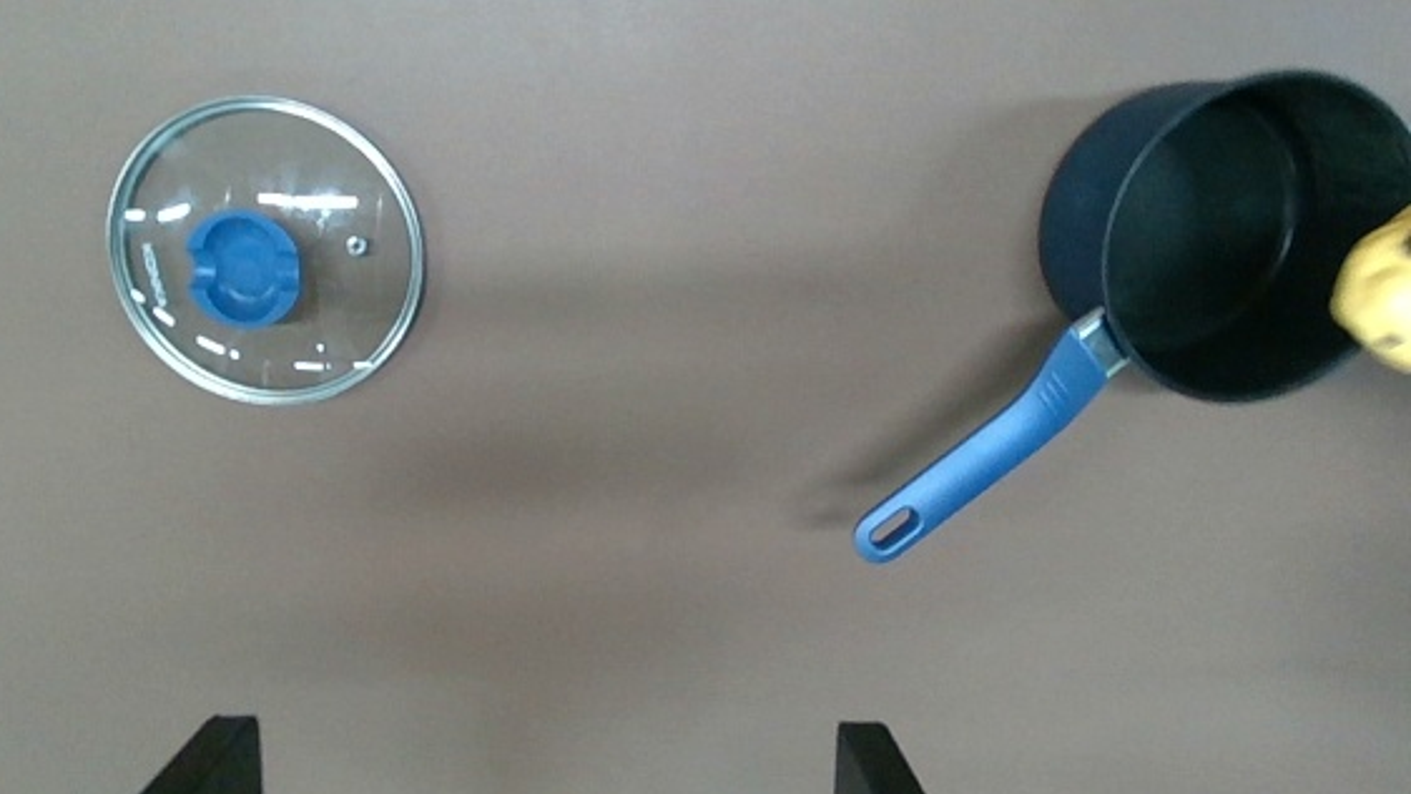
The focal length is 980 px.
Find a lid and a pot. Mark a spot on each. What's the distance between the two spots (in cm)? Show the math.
Lid: pixel (264, 252), depth ≈ 49.1 cm
Pot: pixel (1244, 232), depth ≈ 56.6 cm
Gap in the image plane ≈ 54.7 cm
Depth gap = 56.6 − 49.1 = 7.5 cm
Total distance = √(gap in the image plane² + depth gap²) = √(54.7² + 7.5²) = 55.2 cm
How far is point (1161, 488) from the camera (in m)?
0.612
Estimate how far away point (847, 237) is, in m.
0.557
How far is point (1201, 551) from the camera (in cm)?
62.7
